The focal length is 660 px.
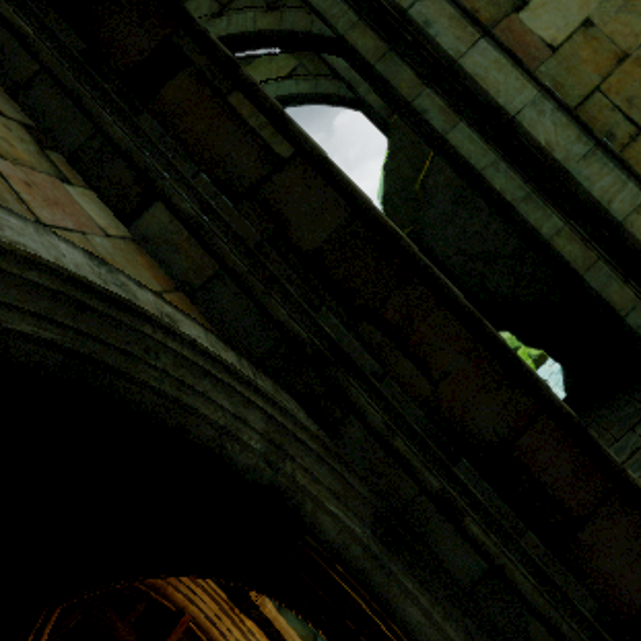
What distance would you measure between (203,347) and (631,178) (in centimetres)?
593

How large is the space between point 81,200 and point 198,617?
592cm

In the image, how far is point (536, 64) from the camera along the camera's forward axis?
700 centimetres

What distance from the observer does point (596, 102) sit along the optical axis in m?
6.94

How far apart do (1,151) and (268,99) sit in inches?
52.6

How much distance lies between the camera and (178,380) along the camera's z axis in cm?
276

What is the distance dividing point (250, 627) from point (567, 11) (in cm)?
778

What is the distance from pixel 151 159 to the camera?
11.5 ft

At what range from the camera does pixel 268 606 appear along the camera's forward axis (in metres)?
8.28

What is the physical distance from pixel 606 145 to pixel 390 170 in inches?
337

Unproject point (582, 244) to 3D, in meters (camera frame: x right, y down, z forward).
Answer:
(4.55, -1.38, 11.05)

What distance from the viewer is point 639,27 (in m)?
6.79

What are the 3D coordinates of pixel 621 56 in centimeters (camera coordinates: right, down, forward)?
(343, -301, 685)

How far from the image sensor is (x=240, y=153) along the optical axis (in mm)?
3582

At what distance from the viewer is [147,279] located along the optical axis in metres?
3.20

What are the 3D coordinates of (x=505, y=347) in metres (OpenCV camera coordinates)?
(0.96, 0.11, 3.41)

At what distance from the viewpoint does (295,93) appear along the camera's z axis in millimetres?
15992
